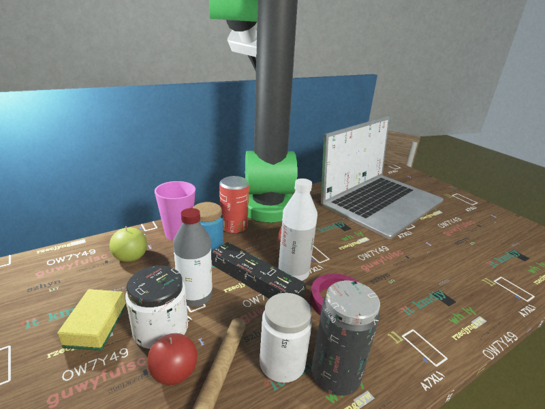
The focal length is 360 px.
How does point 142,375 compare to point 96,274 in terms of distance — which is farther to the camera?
point 96,274

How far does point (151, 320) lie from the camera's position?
20.13 inches

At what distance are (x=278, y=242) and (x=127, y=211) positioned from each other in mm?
488

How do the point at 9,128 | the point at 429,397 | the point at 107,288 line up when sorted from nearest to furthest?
the point at 429,397
the point at 107,288
the point at 9,128

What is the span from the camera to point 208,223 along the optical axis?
0.712 metres

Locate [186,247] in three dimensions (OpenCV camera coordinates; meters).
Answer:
(-0.138, 0.069, 0.570)

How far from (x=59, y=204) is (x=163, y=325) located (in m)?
0.586

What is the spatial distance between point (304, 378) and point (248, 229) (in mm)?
404

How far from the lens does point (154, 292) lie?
51.2cm

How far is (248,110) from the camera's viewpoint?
3.602 ft

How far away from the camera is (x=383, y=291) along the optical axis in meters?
0.692

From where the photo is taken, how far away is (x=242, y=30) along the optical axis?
875 millimetres

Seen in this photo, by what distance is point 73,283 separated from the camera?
66.2cm

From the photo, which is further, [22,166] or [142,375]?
[22,166]

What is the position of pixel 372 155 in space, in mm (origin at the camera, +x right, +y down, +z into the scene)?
(306, -150, 1082)

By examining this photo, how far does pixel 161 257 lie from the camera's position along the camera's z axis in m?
0.744

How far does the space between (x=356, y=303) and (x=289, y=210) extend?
23.9cm
